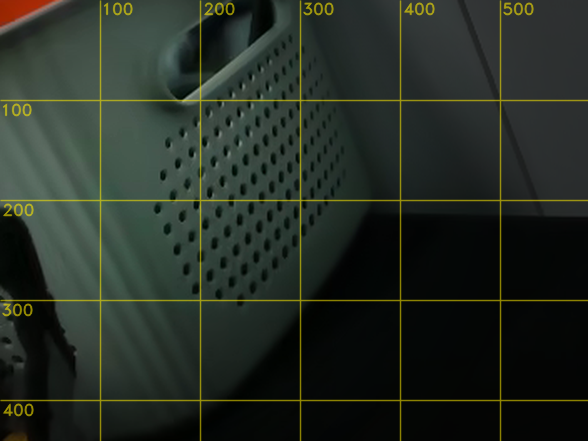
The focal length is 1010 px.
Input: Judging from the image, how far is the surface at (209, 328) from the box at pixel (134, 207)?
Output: Roughly 0.067 metres
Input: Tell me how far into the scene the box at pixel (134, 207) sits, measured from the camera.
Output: Roughly 0.410 metres
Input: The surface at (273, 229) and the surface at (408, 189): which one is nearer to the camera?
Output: The surface at (273, 229)
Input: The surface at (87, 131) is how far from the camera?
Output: Roughly 0.393 metres
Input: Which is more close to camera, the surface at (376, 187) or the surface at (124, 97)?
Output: The surface at (124, 97)
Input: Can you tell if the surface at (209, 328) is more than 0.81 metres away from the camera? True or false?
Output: False
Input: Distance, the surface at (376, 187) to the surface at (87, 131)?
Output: Roughly 0.234 metres
